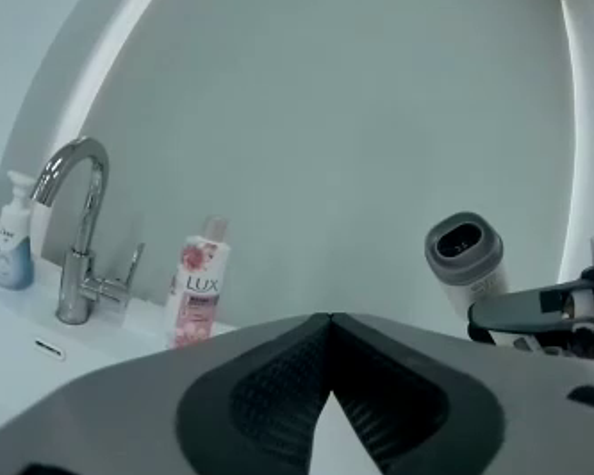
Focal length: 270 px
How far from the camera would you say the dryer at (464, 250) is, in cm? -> 20.6 cm.
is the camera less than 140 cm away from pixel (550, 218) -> Yep.
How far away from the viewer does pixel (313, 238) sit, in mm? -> 581 mm.
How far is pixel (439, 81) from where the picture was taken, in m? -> 0.591 m.
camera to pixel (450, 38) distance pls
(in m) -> 0.583 m.
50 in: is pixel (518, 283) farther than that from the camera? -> Nope.
